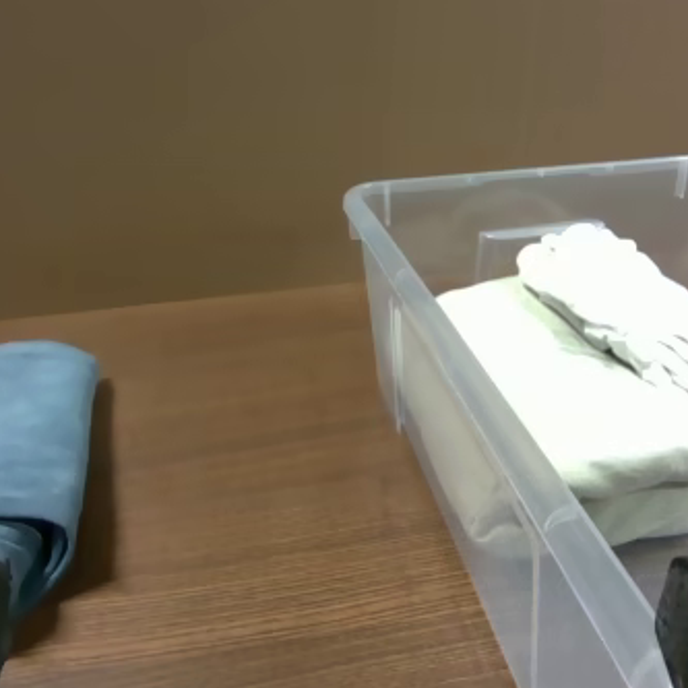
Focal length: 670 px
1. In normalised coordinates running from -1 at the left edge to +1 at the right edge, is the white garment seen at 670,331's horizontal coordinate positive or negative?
Positive.
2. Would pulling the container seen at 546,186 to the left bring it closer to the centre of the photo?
Yes.
